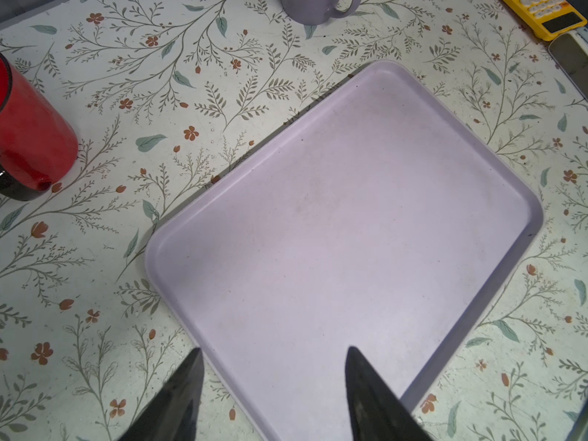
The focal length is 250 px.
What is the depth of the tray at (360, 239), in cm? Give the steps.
Actual span ≈ 38.6 cm
Edges: (216, 372), (494, 154)
Span in the image = sqrt((494 - 216)^2 + (372 - 154)^2) = 353 px
Distance = focal length * actual span / span in the image = 250 * 38.6 / 353 = 27.3 cm
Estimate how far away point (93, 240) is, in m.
0.242
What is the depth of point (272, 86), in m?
0.310
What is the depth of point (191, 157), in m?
0.274
